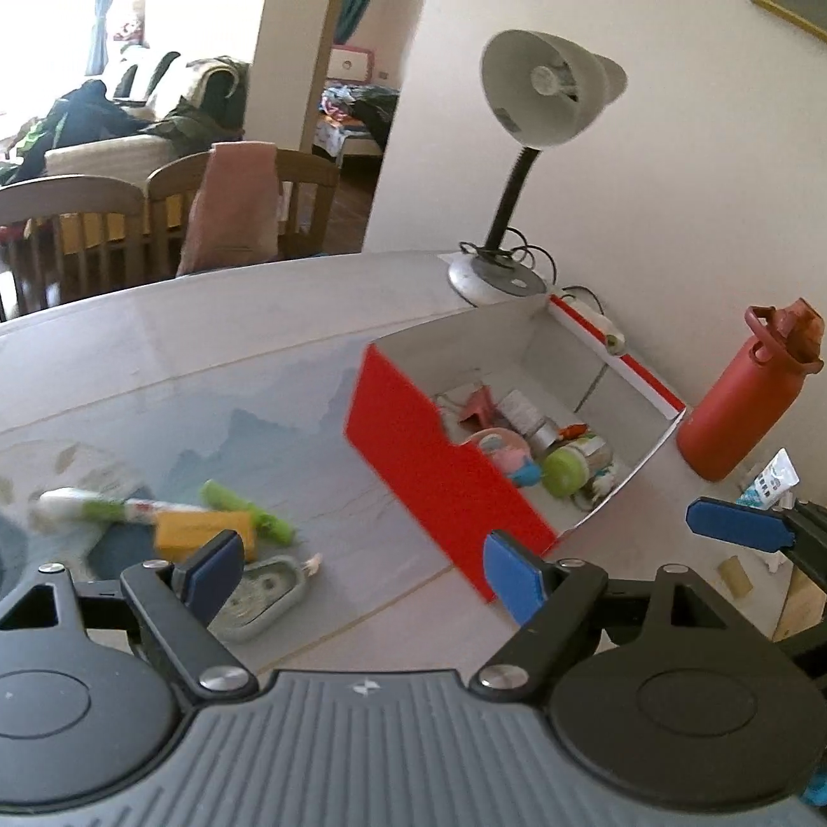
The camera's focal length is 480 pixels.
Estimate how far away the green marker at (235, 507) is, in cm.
37.4
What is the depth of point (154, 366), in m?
0.46
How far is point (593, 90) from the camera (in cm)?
34.0
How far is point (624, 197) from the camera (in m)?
0.66
